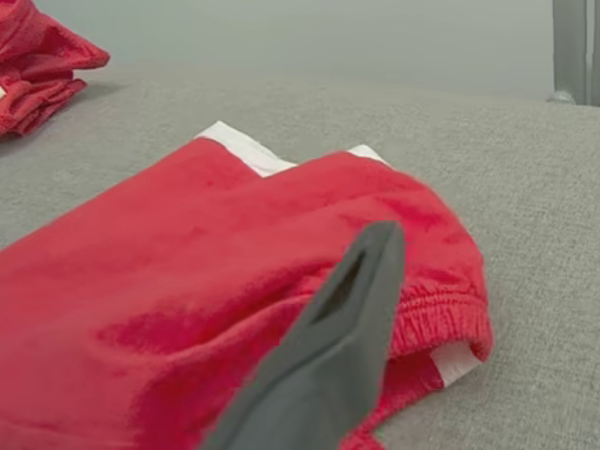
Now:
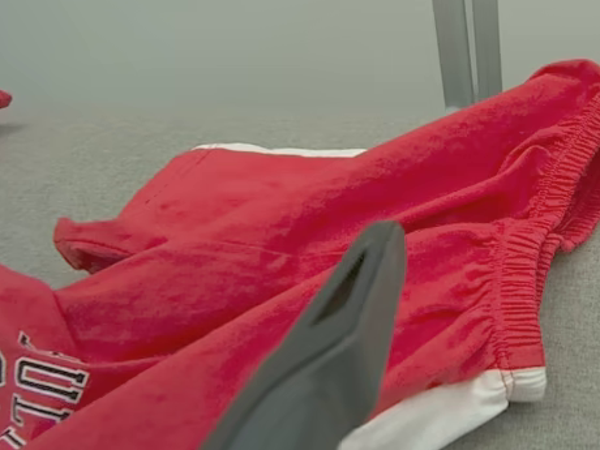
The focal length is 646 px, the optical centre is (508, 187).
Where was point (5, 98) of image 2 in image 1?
[103, 57]
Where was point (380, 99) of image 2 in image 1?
[485, 77]
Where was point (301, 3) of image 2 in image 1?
out of view
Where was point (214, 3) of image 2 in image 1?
out of view
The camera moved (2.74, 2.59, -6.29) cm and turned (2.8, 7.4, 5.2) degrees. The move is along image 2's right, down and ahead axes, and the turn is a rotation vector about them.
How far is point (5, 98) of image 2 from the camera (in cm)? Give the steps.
Same point in image 1: (103, 57)
Lens distortion: too large to triangulate
Depth ≈ 49.9 cm
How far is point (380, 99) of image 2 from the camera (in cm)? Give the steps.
Same point in image 1: (485, 77)
Lens distortion: small
Without the rotation = (485, 77) rotated by (-2.8, -7.4, -5.2) degrees = (393, 114)
Disparity in y = 114 - 99 = 15 px
Pixels from centre = 114 - 187 = -73 px
Depth = (focal length · move down - pixels from centre · move ahead) / disparity = (646 · 2.59 - (-73) · (-6.29)) / 15 = (1673.14 - 459.17) / 15 = 1213.97 / 15 = 80.9 cm
